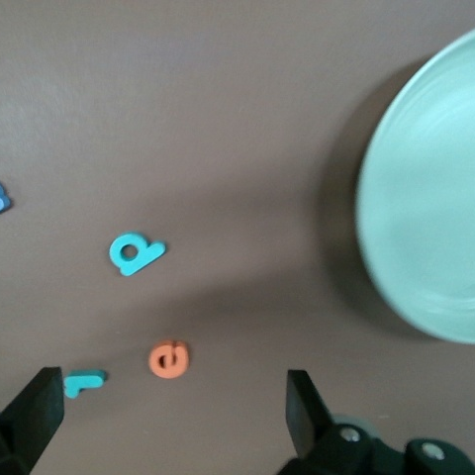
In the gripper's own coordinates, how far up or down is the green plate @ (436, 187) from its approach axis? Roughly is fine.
Up: 8 cm.
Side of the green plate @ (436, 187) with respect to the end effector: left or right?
Right.
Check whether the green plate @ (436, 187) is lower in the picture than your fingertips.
No.
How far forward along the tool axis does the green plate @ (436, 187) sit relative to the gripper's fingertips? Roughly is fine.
Approximately 9 cm.
